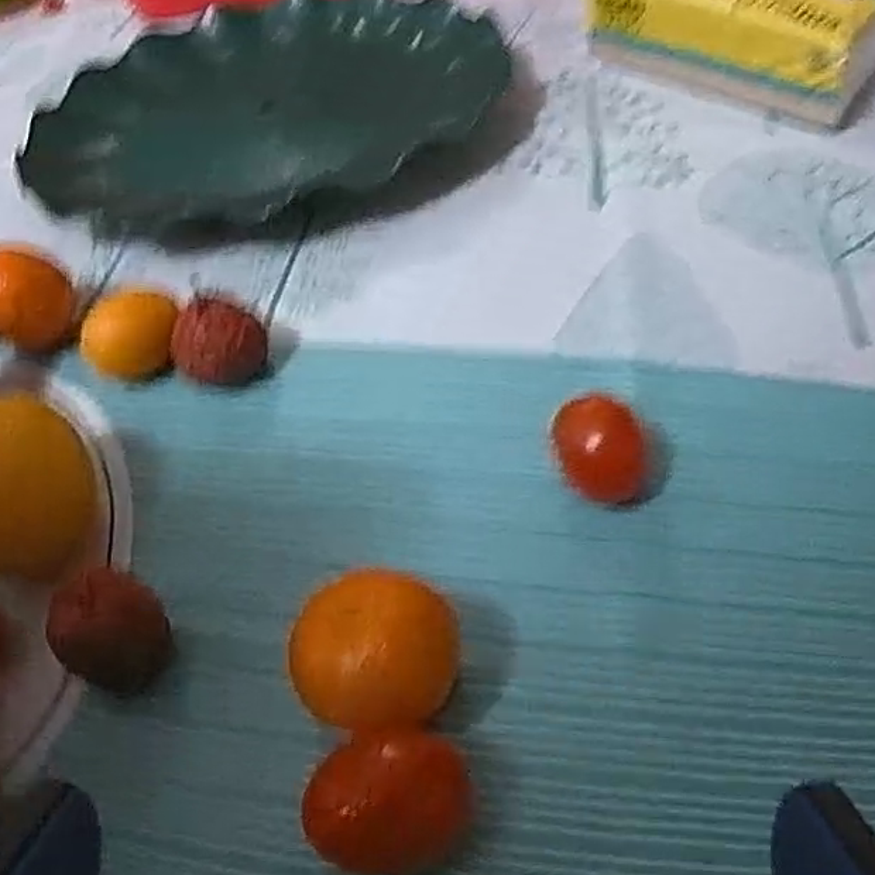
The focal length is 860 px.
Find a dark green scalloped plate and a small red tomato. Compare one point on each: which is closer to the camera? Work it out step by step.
Dark green scalloped plate: at (256, 110), depth ≈ 38.3 cm
Small red tomato: at (600, 442), depth ≈ 22.4 cm
Depths: 22.4 < 38.3
Answer: small red tomato
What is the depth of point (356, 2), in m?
0.419
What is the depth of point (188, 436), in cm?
26.9
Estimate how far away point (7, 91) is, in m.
0.468
